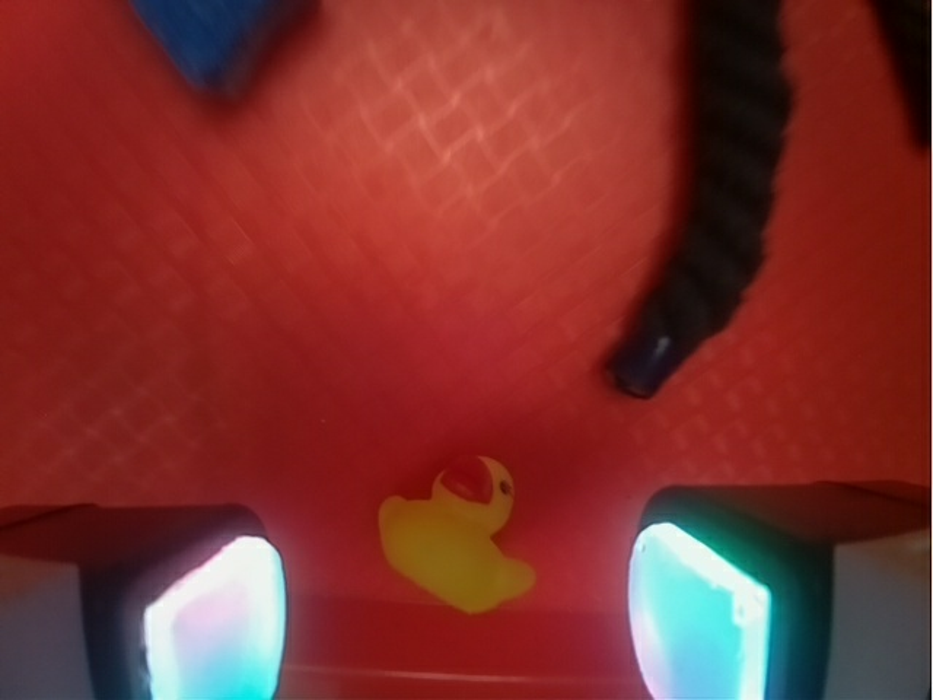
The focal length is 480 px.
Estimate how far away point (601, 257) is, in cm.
10.3
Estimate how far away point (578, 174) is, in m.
0.099
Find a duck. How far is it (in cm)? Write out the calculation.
Pixel: (454, 537)
Edges: (438, 475), (471, 613)
Size in the image = √((471 − 438)² + (613 − 475)²) = 142 px
Real size ≈ 2.8 cm
Depth = focal length × real size ÷ size in the image = 480 × 2.8 ÷ 142 = 9.5 cm
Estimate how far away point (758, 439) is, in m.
0.118
